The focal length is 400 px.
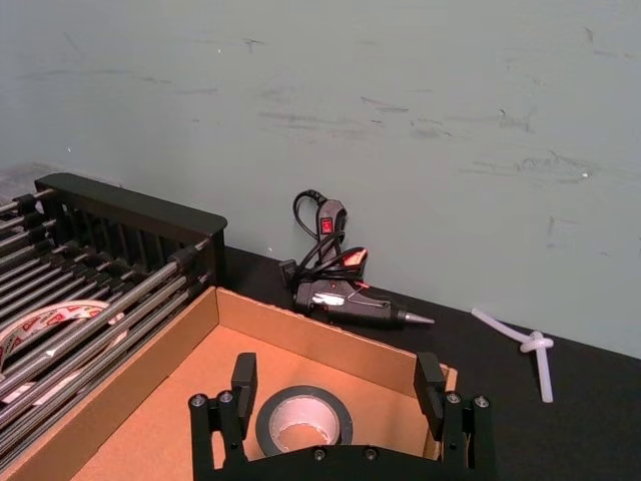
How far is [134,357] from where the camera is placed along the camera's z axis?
26.1 cm

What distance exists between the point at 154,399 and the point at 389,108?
0.283 m

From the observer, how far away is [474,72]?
0.280m

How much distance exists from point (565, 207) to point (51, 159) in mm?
603

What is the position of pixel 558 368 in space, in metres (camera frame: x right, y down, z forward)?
(0.195, 0.101, 0.325)

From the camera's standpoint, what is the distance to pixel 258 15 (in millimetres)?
327

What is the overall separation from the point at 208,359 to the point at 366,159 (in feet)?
0.697

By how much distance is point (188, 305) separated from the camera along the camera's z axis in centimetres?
32.1

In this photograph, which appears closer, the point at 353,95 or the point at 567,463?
the point at 567,463

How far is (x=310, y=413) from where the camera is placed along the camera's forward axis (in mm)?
259

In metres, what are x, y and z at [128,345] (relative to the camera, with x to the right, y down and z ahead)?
(-0.131, 0.067, 0.264)

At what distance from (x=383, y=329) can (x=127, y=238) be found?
25.1cm

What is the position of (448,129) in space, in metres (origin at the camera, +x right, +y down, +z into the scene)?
(0.097, -0.091, 0.306)

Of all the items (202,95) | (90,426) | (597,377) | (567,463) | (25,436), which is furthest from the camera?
(202,95)

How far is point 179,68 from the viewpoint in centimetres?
38.1

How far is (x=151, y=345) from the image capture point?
27.2cm

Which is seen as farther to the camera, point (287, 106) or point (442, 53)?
point (287, 106)

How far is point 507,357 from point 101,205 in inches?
15.05

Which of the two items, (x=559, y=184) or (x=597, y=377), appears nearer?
(x=559, y=184)

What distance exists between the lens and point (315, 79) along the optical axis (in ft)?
1.086

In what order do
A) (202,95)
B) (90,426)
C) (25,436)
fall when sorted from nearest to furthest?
(25,436)
(90,426)
(202,95)

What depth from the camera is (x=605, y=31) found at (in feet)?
0.795

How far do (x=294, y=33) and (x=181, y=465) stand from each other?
1.070 feet
